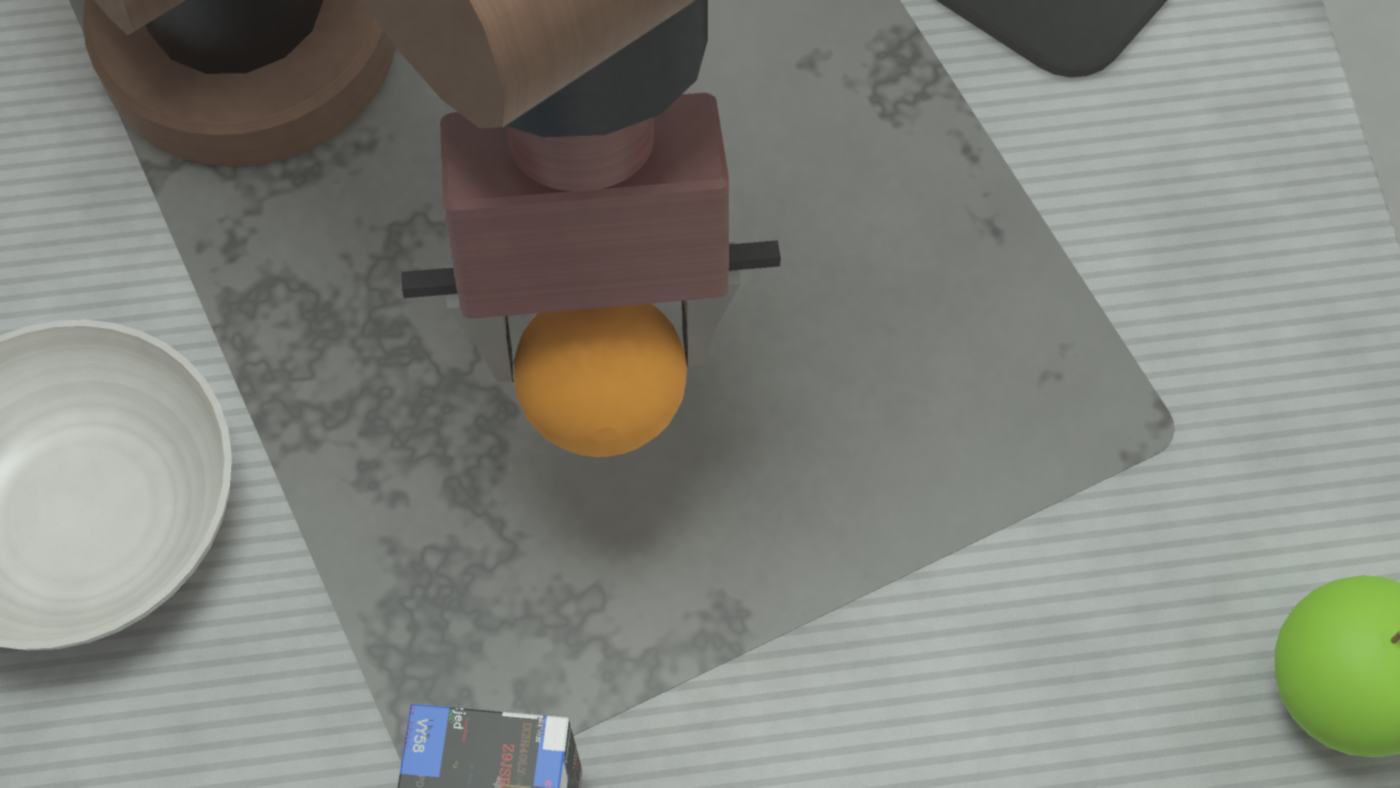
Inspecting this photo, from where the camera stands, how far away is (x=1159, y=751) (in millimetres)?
791

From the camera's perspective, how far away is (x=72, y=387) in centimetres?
84.8

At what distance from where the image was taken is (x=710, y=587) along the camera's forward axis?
822 mm

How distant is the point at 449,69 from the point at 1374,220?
0.51 m

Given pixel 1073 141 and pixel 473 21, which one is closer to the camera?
pixel 473 21

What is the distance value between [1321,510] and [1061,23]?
0.26 m

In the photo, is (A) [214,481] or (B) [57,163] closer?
(A) [214,481]

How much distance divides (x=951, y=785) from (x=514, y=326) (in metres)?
0.28

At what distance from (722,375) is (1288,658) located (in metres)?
0.27

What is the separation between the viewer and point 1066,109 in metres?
0.92

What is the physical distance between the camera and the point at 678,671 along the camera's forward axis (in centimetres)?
80.6

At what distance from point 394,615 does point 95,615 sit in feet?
0.40

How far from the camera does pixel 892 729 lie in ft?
2.61

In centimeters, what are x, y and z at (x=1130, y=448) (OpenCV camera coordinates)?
(18.7, 2.4, 84.6)

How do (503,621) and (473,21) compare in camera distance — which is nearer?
(473,21)

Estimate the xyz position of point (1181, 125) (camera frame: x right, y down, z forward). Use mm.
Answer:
(226, -126, 915)

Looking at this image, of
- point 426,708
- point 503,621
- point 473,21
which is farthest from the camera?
point 503,621

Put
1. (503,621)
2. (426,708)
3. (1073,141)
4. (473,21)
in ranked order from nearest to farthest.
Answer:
1. (473,21)
2. (426,708)
3. (503,621)
4. (1073,141)

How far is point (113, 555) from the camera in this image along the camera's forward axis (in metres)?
0.83

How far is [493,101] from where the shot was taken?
0.54 m

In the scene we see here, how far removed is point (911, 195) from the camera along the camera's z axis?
900mm

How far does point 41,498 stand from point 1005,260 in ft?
1.43

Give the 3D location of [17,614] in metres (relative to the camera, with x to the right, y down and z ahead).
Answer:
(-0.282, 0.091, 0.807)
